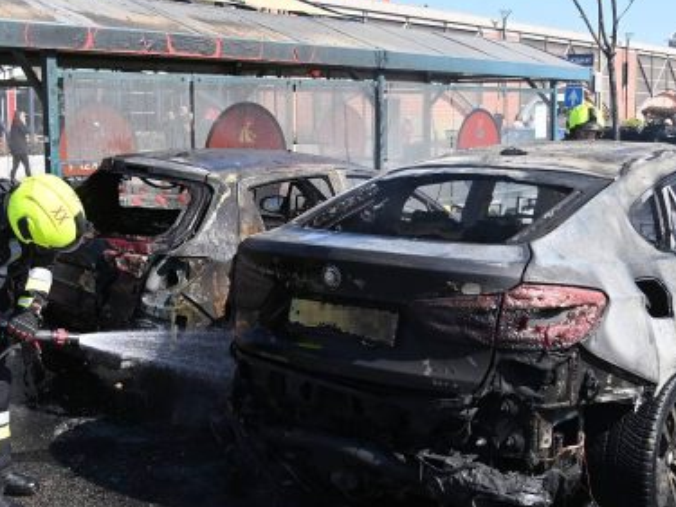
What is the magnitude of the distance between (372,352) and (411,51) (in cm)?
989

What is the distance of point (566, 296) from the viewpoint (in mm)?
3416

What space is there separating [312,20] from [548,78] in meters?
4.47

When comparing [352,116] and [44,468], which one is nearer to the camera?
[44,468]

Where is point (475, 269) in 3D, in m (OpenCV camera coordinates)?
(0.50, 0.06, 3.46)

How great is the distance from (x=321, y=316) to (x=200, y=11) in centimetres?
864

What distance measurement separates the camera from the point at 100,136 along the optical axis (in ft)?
31.2

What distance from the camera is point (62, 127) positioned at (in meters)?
9.16

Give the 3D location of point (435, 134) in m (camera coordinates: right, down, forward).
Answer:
(1.39, -1.70, 13.71)

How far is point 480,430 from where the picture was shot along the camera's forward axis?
3.53m

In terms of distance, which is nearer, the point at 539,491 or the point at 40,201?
the point at 539,491

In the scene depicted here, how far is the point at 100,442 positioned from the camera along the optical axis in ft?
18.0

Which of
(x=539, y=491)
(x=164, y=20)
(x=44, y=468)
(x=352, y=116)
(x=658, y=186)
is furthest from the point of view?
(x=352, y=116)

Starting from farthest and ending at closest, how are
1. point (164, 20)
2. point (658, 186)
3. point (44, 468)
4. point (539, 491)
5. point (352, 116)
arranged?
point (352, 116) > point (164, 20) > point (44, 468) > point (658, 186) > point (539, 491)

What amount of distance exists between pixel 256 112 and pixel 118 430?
5847mm

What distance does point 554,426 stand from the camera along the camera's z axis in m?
3.54

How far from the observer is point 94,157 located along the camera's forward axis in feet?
31.0

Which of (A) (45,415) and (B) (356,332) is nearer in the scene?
(B) (356,332)

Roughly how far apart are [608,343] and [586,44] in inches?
1412

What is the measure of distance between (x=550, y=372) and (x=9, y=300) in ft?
9.35

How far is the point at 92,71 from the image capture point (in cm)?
937

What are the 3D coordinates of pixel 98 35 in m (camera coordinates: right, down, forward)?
(-2.25, -2.06, 9.29)

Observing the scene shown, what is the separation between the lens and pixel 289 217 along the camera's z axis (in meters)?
6.37
